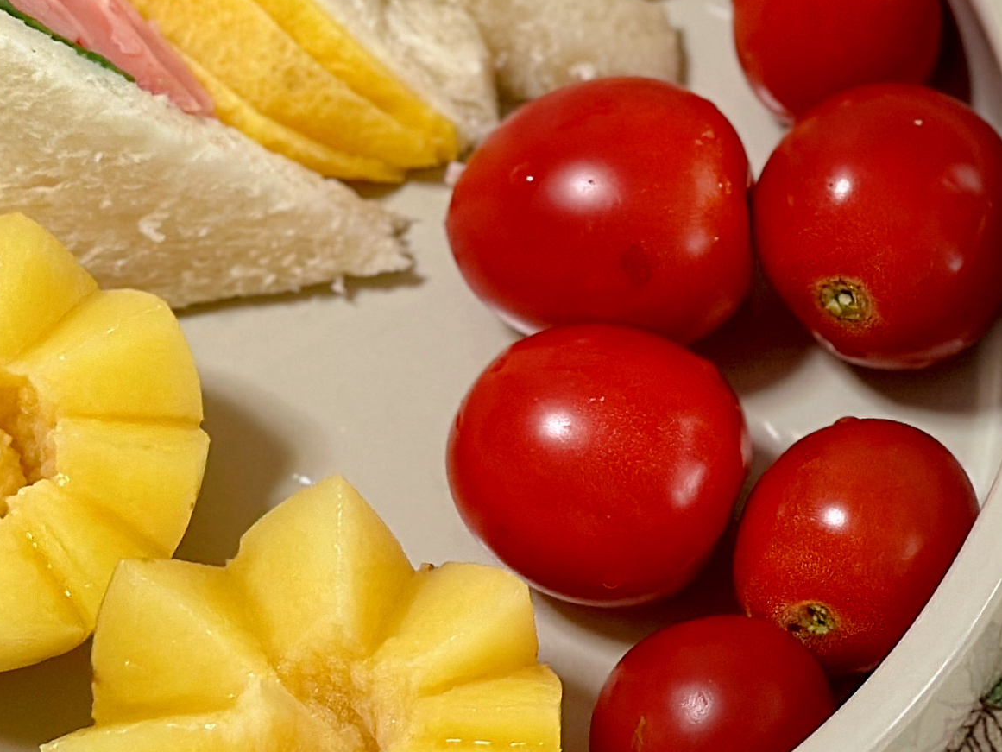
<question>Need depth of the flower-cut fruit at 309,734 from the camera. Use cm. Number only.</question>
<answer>35.4</answer>
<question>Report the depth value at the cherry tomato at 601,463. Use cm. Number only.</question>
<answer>36.9</answer>
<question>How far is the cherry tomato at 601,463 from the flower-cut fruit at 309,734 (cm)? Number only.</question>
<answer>4.4</answer>
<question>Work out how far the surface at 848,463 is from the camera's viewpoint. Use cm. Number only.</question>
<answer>37.1</answer>
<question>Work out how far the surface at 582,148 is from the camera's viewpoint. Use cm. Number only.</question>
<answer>39.0</answer>
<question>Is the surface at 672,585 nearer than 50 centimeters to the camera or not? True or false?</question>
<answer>true</answer>
